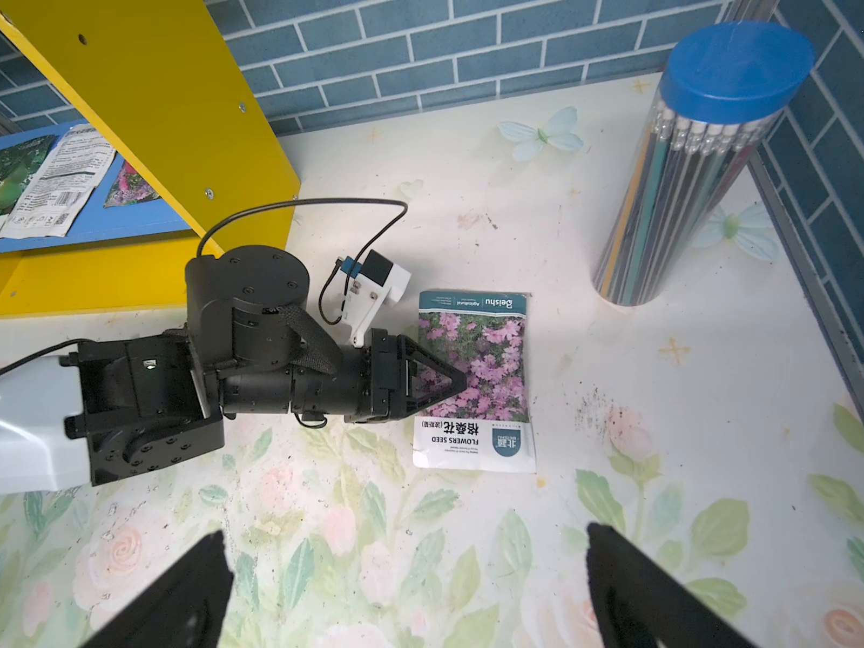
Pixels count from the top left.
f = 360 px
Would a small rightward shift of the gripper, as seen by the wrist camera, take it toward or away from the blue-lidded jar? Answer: Toward
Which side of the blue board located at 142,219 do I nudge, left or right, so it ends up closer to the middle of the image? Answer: Left
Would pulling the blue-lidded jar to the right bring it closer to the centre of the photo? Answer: No
